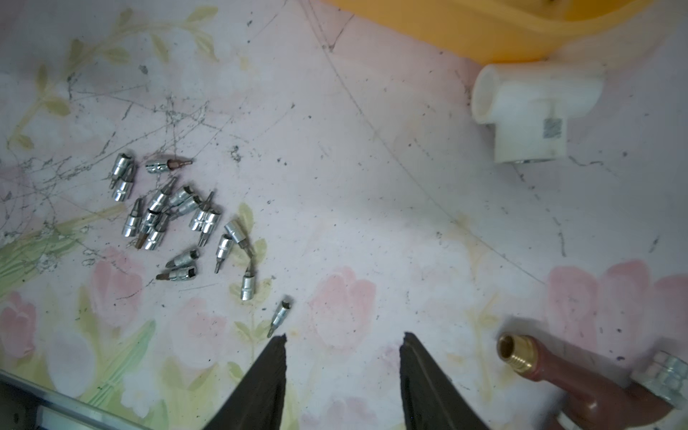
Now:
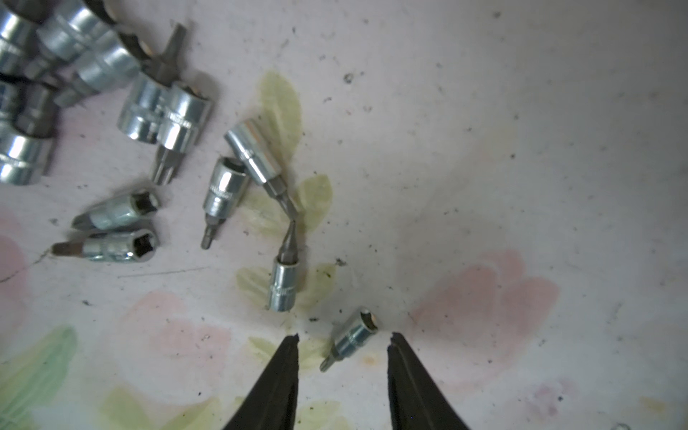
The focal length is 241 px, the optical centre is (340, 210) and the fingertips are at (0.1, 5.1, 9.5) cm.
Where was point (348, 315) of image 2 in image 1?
[278, 304]
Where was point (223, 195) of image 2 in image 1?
[224, 248]
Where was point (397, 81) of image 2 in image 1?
[286, 202]
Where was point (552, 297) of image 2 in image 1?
[373, 290]
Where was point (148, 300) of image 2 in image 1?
[190, 302]
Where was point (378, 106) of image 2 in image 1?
[280, 211]
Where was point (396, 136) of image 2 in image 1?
[289, 221]
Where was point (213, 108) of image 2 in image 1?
[221, 216]
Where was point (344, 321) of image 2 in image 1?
[277, 308]
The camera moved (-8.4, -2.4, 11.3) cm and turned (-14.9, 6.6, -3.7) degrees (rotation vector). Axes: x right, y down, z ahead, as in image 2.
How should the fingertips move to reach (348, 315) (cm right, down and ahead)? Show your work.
Match in image 1: (278, 304)
Lens distortion: small
With the camera's turn undone = (278, 304) rotated by (14.9, -6.6, 3.7) degrees = (248, 234)
Shift in x = 248 − 348 = -100 px
Pixels from centre = 248 − 340 = -92 px
Depth = (focal length × move right − pixels from centre × move ahead) ÷ shift = (241 × (-8.4) − (-92) × 11.3) ÷ (-100) = (-2024.4 − (-1039.6)) ÷ (-100) = -984.8 ÷ (-100) = 9.8 cm
Right of the camera ≈ 0.3 cm
Down from the camera ≈ 4.0 cm
From the fingertips = (right, down, depth) − fingertips = (0.3, 4.0, 9.8) − (0.1, 5.1, 9.5) = (0.2, -1.1, 0.3) cm
Would the fingertips close on that exact spot? maybe
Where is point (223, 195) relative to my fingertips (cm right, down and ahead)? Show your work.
Match in image 1: (224, 248)
Lens distortion: small
With the camera's turn undone = (224, 248) rotated by (14.9, -6.6, 3.7) degrees = (188, 176)
Shift in x = 188 − 223 = -35 px
Pixels from centre = 188 − 340 = -152 px
Depth = (focal length × move right − pixels from centre × move ahead) ÷ shift = (241 × (-8.4) − (-152) × 11.3) ÷ (-35) = (-2024.4 − (-1717.6)) ÷ (-35) = -306.8 ÷ (-35) = 8.8 cm
Right of the camera = (x − centre x) × depth ÷ focal length = (223 − 340) × 8.8 ÷ 241 = -4.3 cm
Down from the camera = (y − centre y) × depth ÷ focal length = (195 − 210) × 8.8 ÷ 241 = -0.5 cm
From the fingertips = (right, down, depth) − fingertips = (-4.3, -0.5, 8.8) − (0.1, 5.1, 9.5) = (-4.4, -5.6, -0.7) cm
Would the fingertips close on that exact spot? no
